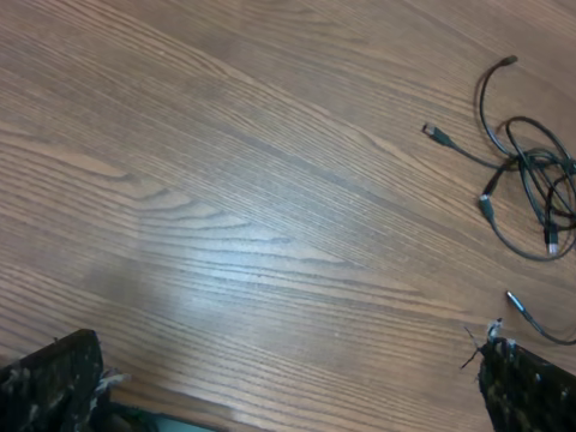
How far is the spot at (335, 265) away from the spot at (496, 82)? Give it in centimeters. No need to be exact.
distance from the spot at (335, 265) to the spot at (496, 82) is roughly 37 centimeters
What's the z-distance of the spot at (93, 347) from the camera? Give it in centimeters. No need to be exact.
The picture puts the spot at (93, 347) at a depth of 9 centimeters.
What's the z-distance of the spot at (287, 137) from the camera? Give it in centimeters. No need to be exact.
Relative to the camera, the spot at (287, 137) sits at a depth of 45 centimeters.
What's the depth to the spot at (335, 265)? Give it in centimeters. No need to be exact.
The distance between the camera and the spot at (335, 265) comes out to 45 centimeters.
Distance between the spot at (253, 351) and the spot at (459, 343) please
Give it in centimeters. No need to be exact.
A string stretched from the spot at (253, 351) to the spot at (459, 343) would measure 26 centimeters.
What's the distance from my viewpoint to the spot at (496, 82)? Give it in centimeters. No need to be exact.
The z-distance from the camera to the spot at (496, 82) is 56 centimeters.
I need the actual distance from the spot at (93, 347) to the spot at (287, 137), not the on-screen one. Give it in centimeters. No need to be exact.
The distance from the spot at (93, 347) to the spot at (287, 137) is 38 centimeters.
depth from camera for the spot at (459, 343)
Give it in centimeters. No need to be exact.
The camera sees the spot at (459, 343) at a depth of 48 centimeters.
